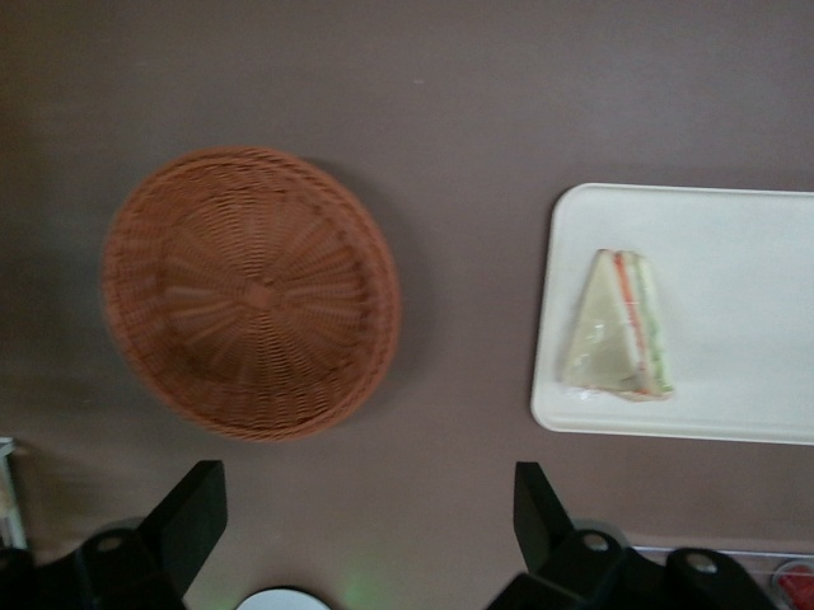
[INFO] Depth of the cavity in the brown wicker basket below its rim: 4 centimetres
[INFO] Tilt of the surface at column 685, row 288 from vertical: 89 deg
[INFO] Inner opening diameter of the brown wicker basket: 27 centimetres
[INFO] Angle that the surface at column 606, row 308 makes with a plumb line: 85 deg
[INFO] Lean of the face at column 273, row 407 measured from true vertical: 45 deg
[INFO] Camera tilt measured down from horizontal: 74 deg
